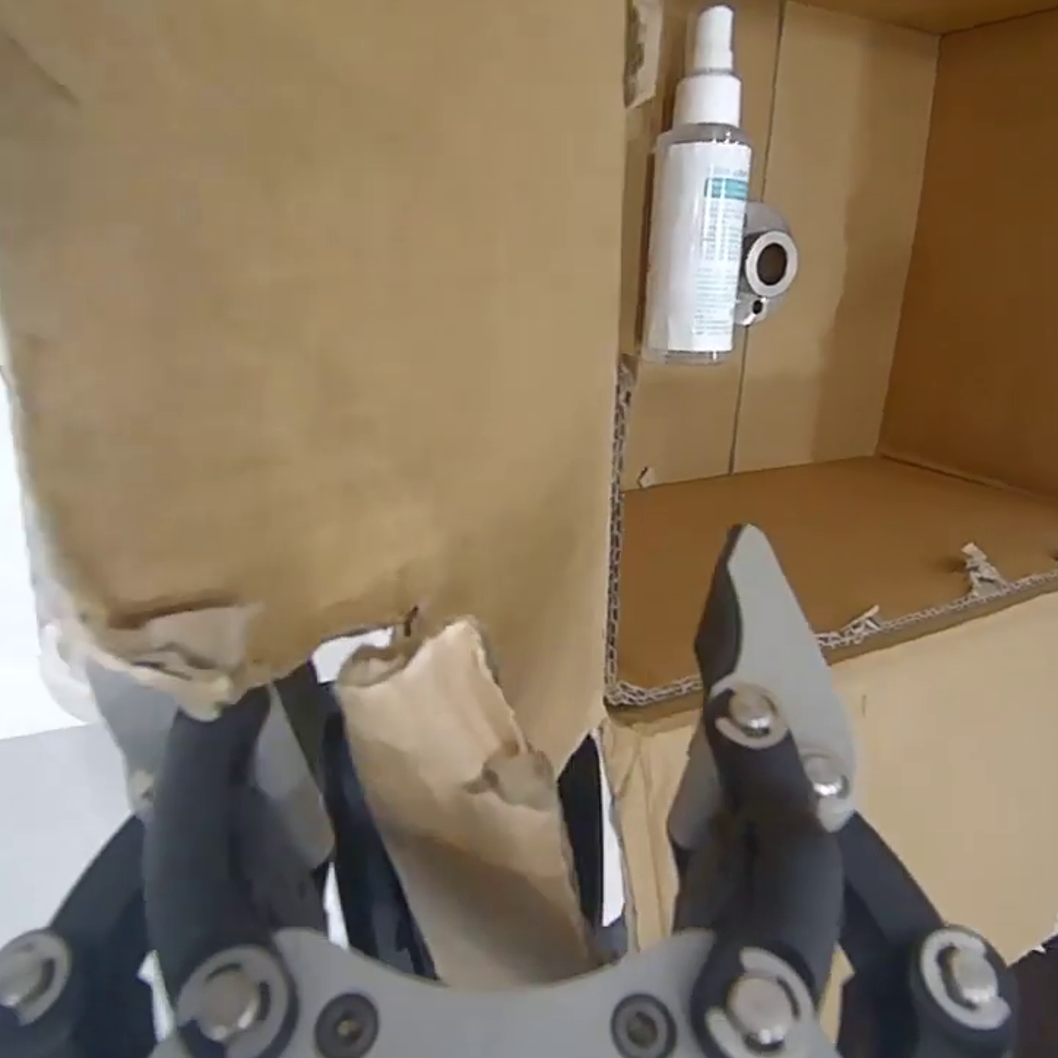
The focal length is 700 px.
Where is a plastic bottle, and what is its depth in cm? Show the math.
Position in the image: (699, 183)
Edges: (689, 363), (711, 7)
Span in the image = sqrt((711 - 689)^2 + (363 - 7)^2) = 357 px
Physical span ≈ 14.0 cm
Depth = focal length * physical span / span in the image = 700 * 14.0 / 357 = 27.5 cm
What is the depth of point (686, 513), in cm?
32.2
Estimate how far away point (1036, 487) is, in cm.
34.4
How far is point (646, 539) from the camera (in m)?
0.29
